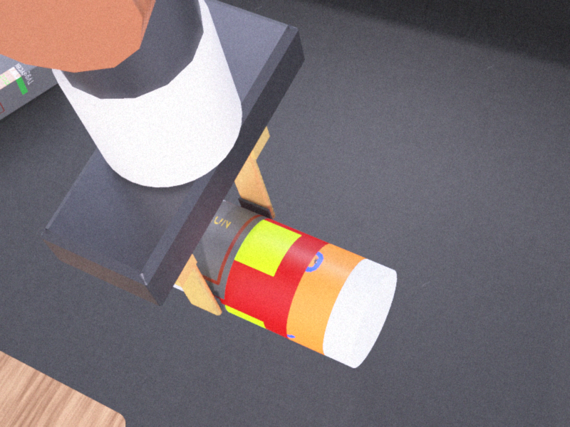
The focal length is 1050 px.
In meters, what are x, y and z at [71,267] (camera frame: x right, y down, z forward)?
(-0.166, 0.042, 0.816)

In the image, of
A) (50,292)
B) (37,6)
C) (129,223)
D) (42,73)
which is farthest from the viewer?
(42,73)

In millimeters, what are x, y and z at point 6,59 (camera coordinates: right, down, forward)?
(-228, -126, 858)

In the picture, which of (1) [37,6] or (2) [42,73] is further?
(2) [42,73]

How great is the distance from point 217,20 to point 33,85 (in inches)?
18.15

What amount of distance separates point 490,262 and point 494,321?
1.87 inches

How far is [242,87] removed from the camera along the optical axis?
43.0 cm

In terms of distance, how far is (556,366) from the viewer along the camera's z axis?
770 millimetres

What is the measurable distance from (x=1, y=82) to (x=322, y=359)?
341mm

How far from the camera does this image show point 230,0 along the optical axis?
0.924m

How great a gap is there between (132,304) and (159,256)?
0.406 metres

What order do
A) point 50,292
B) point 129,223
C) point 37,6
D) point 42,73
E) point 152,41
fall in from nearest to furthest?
point 37,6, point 152,41, point 129,223, point 50,292, point 42,73

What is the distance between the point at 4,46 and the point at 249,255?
22.3 cm

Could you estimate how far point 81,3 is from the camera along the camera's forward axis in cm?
28.8

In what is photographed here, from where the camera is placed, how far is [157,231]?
1.334ft

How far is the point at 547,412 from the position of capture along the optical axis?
75.6 centimetres

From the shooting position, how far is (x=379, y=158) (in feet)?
2.790

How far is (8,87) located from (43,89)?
0.038 m

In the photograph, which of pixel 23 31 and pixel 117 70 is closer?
pixel 23 31

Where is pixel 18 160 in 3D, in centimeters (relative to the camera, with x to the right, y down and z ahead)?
(-21.7, -4.3, 85.9)

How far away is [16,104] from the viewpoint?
87.4 cm

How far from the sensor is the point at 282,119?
86.9cm
